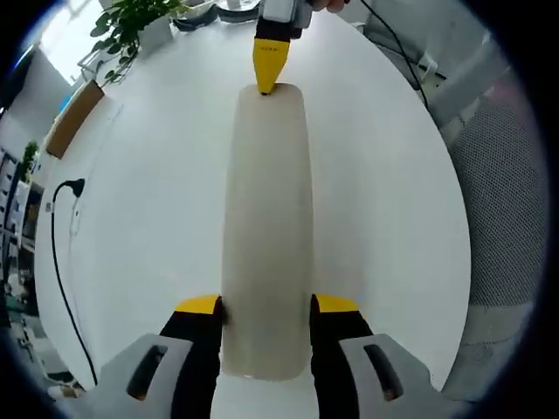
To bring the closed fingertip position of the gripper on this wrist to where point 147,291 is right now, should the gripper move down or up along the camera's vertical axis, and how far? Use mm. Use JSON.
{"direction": "down", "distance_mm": 30}

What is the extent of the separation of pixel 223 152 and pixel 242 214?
0.311 ft

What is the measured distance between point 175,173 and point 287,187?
0.430ft

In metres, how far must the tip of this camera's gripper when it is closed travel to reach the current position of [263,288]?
0.029

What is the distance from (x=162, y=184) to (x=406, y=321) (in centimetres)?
27.7

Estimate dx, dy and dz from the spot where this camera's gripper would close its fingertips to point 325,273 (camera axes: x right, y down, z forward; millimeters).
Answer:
(42, -3, 8)

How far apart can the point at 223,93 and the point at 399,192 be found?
0.781 feet

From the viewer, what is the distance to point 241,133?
120mm

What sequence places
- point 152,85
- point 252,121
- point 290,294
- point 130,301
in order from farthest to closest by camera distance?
point 152,85 > point 130,301 > point 252,121 > point 290,294

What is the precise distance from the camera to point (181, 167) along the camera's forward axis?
0.575 ft

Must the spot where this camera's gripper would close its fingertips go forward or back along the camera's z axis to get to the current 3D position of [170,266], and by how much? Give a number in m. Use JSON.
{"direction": "forward", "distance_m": 0.022}

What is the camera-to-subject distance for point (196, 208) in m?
0.159

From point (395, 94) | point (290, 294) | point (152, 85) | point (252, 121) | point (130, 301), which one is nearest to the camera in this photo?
point (290, 294)

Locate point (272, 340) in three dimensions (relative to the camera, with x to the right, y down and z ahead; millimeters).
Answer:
(0, 74, 87)

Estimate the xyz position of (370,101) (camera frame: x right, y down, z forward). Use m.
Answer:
(0.121, -0.137, 0.177)

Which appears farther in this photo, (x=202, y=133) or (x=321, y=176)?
(x=202, y=133)

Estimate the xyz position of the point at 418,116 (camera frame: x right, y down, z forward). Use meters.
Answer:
(0.197, -0.128, 0.166)

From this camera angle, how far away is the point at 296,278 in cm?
9.9

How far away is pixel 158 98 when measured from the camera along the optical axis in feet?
0.756

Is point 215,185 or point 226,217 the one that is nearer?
point 226,217

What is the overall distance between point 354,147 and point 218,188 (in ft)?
0.441

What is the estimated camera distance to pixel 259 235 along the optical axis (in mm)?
103

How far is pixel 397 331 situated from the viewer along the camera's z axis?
0.108 m

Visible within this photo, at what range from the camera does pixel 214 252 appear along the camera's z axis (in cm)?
14.6

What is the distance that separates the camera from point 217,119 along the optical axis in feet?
0.620

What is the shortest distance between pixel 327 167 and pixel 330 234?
2.35 inches

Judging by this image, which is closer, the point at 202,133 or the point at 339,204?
the point at 339,204
